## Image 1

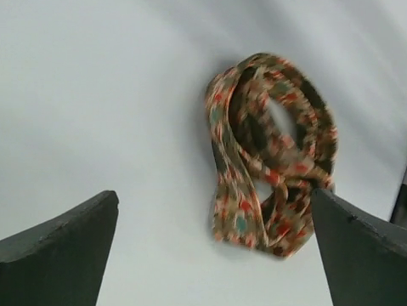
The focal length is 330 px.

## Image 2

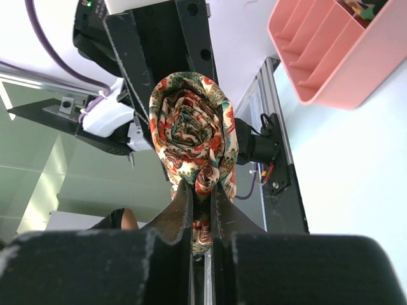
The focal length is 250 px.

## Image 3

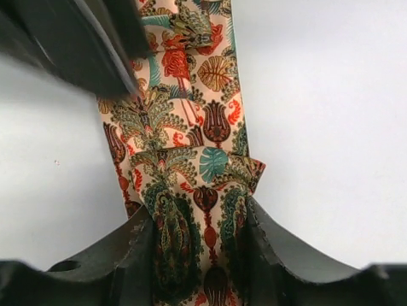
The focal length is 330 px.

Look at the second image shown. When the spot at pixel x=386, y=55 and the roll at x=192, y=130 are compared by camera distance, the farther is the spot at pixel x=386, y=55.
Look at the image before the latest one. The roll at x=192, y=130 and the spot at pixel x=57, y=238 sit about 11.3 cm from each other.
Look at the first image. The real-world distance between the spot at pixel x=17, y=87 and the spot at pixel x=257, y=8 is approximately 28.0 cm.
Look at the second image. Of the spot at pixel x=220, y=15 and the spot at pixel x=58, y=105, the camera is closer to the spot at pixel x=220, y=15.
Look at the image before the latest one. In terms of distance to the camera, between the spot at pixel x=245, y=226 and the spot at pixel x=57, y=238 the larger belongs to the spot at pixel x=245, y=226.
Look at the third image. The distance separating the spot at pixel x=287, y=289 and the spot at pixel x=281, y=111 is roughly 9.6 cm.
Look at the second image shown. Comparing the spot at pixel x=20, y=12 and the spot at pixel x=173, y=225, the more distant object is the spot at pixel x=20, y=12.
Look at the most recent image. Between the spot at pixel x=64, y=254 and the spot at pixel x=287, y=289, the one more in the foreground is the spot at pixel x=287, y=289.
